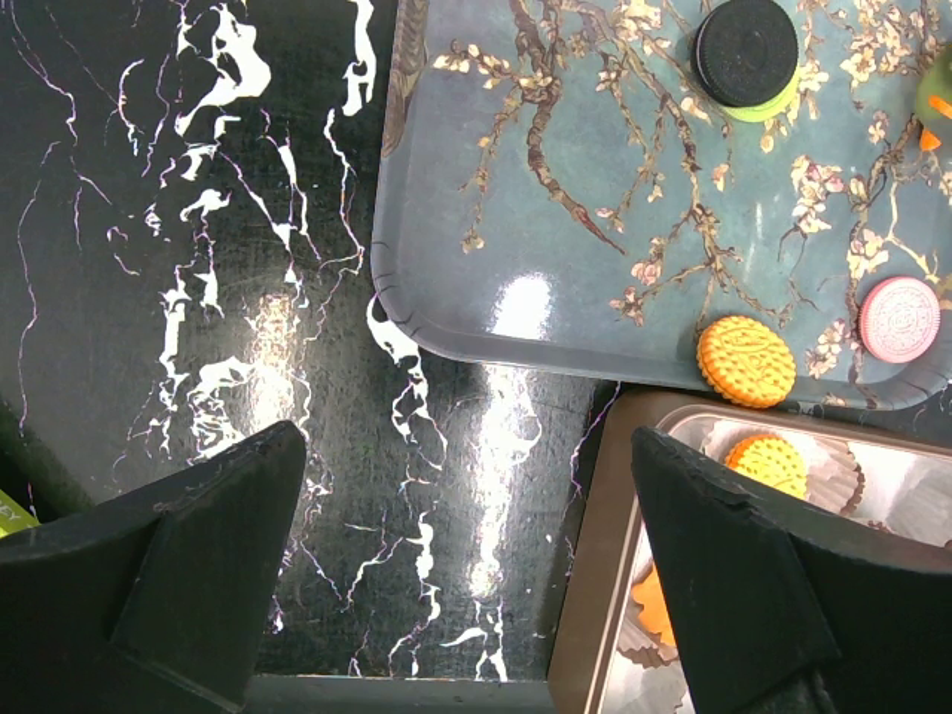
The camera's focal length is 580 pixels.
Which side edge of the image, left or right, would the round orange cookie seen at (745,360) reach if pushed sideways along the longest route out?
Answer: left
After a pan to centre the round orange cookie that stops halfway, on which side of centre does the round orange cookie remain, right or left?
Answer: right
